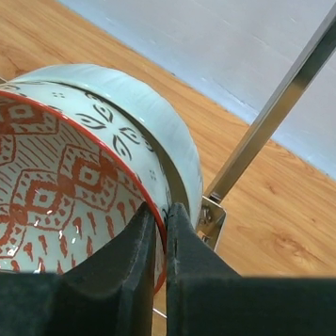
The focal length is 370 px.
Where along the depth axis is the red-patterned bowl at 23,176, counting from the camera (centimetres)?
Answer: ~18.6 cm
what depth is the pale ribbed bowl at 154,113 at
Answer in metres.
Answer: ~0.147 m
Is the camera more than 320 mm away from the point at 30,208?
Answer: no
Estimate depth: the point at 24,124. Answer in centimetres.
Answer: ~17.2 cm
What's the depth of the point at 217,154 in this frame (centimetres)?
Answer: ~40.3 cm
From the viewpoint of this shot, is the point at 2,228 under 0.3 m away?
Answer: yes
